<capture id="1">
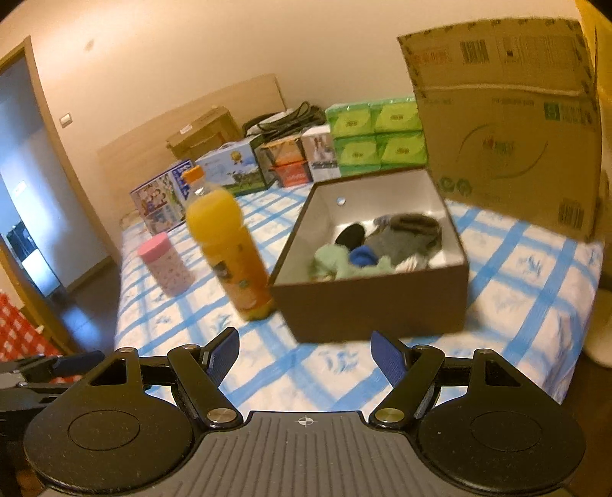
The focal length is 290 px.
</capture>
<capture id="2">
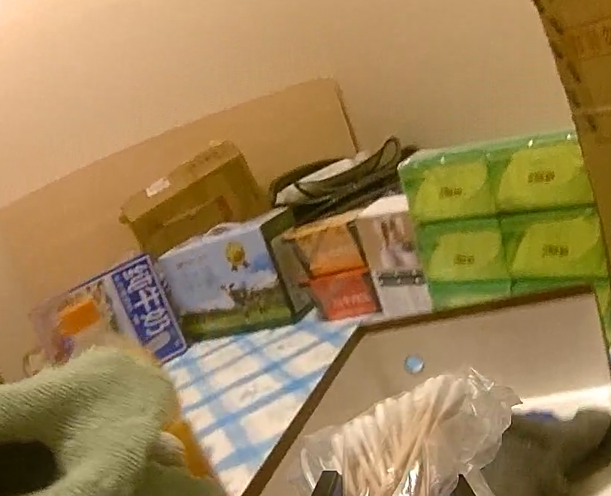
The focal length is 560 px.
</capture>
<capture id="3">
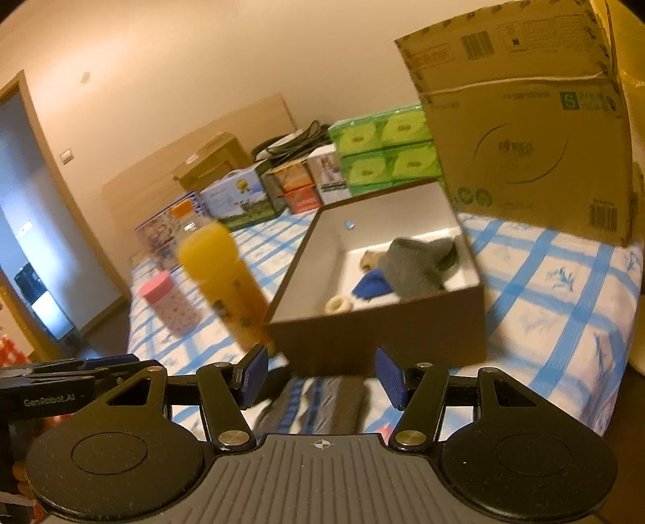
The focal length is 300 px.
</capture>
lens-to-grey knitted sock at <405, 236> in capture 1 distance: 43.8 cm
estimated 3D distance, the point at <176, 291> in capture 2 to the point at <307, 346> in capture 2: 37.4 cm
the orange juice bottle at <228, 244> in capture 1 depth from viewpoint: 41.6 cm
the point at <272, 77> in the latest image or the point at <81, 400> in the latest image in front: The point at <81, 400> in the latest image
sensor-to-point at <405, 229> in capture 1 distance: 45.2 cm
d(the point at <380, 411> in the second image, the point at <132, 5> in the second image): 205.1 cm
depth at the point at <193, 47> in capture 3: 142.8 cm
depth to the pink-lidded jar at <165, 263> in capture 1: 59.9 cm
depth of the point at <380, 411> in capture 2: 16.6 cm
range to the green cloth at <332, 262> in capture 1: 44.6 cm
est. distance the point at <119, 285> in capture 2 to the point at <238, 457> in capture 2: 57.3 cm
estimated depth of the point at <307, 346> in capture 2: 92.4 cm
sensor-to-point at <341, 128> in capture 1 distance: 70.2 cm
